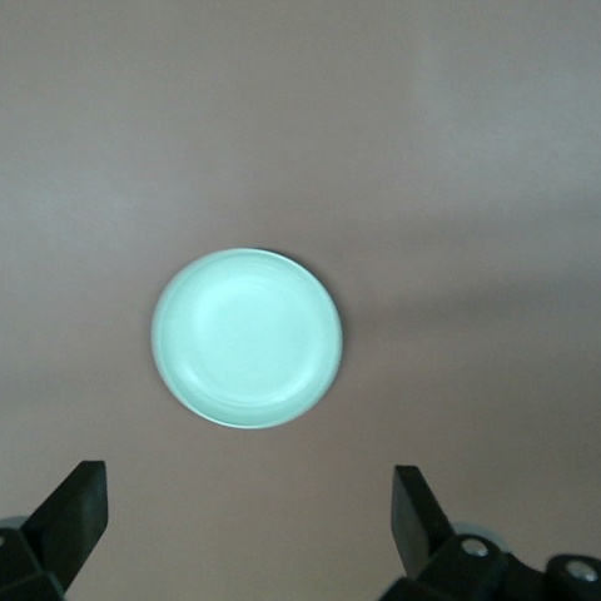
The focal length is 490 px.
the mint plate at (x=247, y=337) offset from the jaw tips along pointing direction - 38.6 cm
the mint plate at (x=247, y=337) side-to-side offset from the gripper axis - 2.9 cm left
